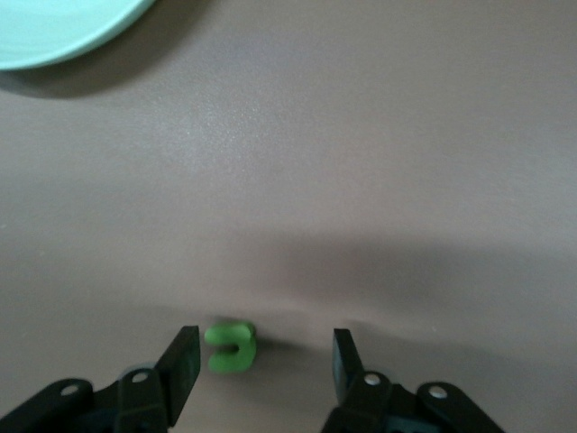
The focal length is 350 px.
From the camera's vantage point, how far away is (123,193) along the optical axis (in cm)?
18.6

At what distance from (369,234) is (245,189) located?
0.07 m

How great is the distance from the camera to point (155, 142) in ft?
0.60

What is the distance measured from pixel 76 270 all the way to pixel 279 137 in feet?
0.43

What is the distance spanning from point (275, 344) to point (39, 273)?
13.6cm

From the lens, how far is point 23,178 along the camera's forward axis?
189 millimetres

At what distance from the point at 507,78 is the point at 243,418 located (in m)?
0.22

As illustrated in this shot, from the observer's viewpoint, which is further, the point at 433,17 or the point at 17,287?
the point at 17,287

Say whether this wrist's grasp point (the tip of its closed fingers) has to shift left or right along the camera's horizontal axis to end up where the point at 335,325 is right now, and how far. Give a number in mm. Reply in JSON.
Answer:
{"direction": "right", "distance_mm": 34}

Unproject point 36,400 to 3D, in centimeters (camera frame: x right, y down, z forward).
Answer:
(-7.5, 5.4, 10.2)

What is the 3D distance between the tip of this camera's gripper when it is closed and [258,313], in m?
0.02

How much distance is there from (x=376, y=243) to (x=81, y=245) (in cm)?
15.8

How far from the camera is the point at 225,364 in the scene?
0.18 meters

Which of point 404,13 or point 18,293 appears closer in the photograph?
point 404,13

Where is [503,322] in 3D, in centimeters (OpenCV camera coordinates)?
(10.8, 5.3, 17.5)

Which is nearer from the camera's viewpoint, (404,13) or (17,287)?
(404,13)

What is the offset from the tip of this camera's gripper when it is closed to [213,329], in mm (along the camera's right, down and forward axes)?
(-29, -3, 14)

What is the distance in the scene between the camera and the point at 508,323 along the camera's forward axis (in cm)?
17.5

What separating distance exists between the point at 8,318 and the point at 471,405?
231mm

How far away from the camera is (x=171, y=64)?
0.18m

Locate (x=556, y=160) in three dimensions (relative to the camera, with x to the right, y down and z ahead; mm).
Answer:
(130, -28, 169)

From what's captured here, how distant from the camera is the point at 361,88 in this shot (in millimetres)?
174

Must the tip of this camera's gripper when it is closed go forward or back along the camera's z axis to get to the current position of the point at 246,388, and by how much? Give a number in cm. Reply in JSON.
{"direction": "forward", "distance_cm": 2.3}

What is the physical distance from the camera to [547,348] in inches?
6.88

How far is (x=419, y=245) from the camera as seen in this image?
17.6 centimetres
